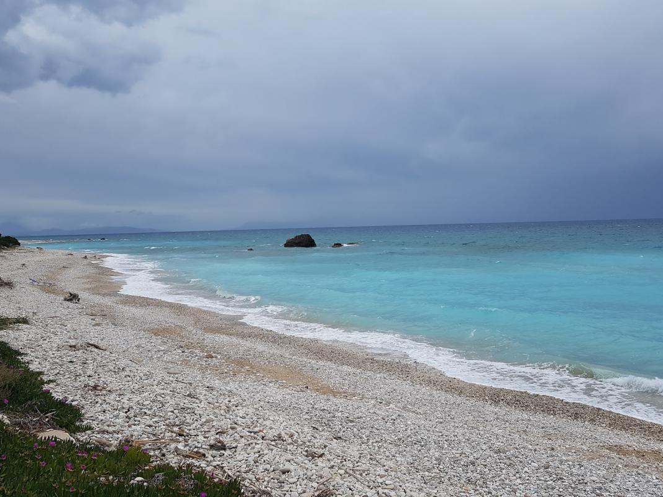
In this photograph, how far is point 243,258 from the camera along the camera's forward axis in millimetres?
74011

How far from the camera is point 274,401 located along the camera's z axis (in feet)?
35.6

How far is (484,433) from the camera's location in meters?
9.77

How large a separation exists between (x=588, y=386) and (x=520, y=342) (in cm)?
545

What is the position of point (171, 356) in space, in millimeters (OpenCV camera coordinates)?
(-5709, 3893, 15254)

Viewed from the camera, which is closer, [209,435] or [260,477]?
[260,477]

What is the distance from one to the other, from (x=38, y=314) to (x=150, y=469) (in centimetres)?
1784

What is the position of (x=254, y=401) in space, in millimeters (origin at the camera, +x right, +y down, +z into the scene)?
(-1937, 3889, 10666)

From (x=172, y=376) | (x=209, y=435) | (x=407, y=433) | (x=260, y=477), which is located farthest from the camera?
(x=172, y=376)

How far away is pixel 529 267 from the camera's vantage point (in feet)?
164

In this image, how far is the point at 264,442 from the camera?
24.1ft

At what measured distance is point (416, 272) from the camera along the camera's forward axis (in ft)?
159

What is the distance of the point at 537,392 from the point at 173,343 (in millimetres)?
13979

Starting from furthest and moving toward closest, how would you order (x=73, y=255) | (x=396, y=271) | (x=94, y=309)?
1. (x=73, y=255)
2. (x=396, y=271)
3. (x=94, y=309)

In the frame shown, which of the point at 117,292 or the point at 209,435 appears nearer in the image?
the point at 209,435

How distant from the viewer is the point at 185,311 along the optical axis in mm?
25961

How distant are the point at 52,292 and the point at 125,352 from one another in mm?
18356

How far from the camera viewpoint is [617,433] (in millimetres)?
10594

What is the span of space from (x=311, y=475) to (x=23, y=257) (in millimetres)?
66524

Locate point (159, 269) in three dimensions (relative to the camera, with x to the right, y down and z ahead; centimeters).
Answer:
(-2259, 288, 5607)

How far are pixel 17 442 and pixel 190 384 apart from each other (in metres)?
5.81

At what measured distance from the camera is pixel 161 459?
242 inches

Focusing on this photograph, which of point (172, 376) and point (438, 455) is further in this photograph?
point (172, 376)
